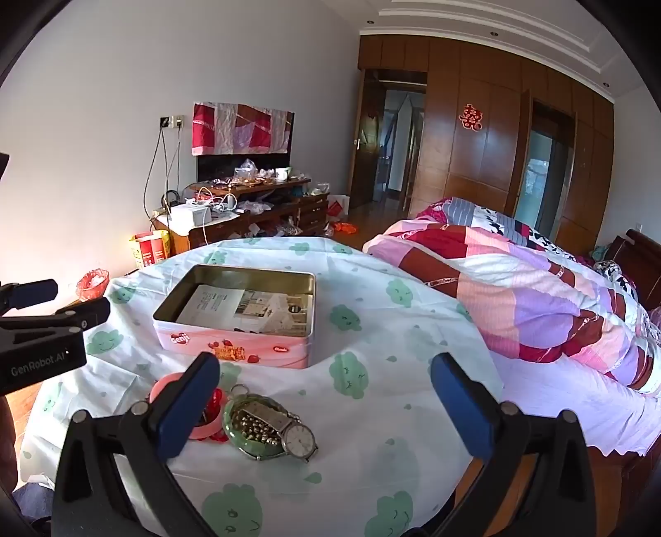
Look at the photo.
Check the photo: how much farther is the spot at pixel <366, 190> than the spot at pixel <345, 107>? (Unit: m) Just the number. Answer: 1.16
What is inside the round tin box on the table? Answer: The tin box is rectangular, not round, and it has papers inside.
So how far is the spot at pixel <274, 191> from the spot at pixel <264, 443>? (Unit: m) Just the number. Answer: 1.91
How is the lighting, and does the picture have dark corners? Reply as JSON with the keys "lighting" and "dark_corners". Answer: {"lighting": "bright", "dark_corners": true}
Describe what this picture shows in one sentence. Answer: A gripper reaches over a table with a cloud-patterned cloth holding an open tin box, a watch and some jewellery, in a bedroom with a bed, a TV on a wooden stand and wood-panelled doors.
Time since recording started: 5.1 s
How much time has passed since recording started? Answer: 5.1 s have passed since recording started.
